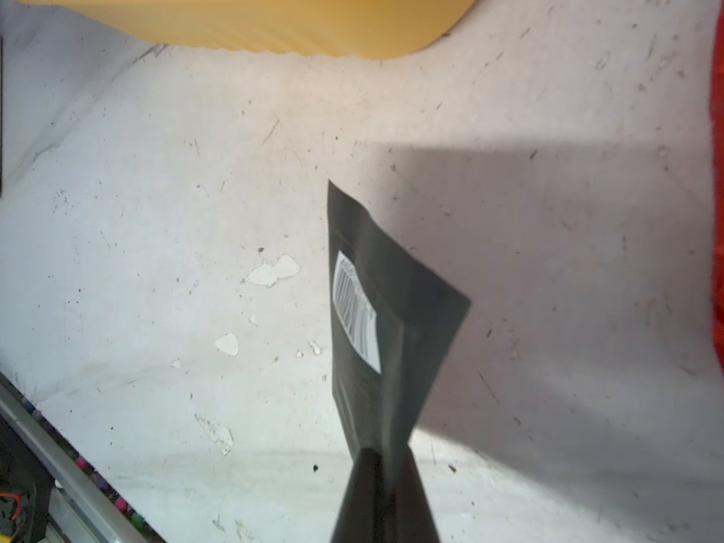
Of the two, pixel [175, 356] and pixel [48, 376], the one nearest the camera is pixel [175, 356].
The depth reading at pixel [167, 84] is 0.215m.
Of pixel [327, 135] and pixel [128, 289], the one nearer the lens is pixel [327, 135].
